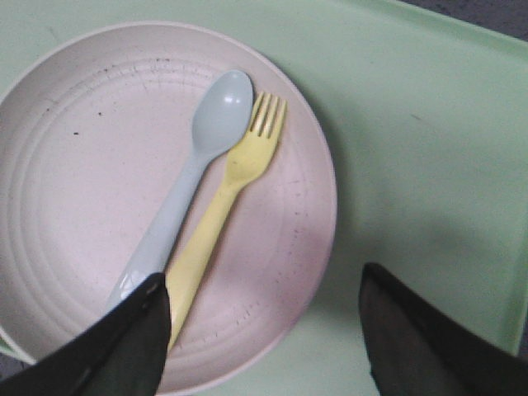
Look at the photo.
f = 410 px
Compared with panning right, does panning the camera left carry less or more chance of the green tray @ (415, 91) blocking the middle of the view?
less
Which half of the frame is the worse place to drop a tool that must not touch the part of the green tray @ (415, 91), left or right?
right
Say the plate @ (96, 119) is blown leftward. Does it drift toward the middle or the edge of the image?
the edge
